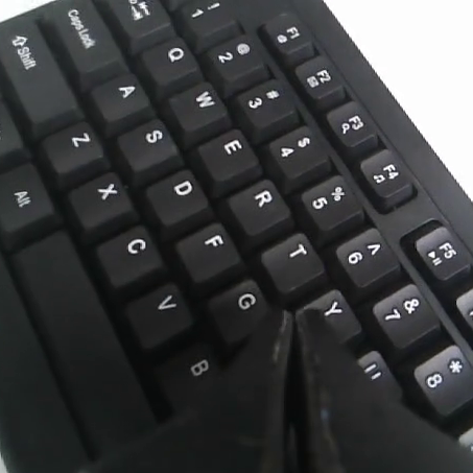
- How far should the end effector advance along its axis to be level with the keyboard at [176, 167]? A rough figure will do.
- About 5 centimetres.
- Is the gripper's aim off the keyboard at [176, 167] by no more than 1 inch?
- No
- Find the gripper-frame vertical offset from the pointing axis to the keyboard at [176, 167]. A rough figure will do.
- 4 centimetres up.
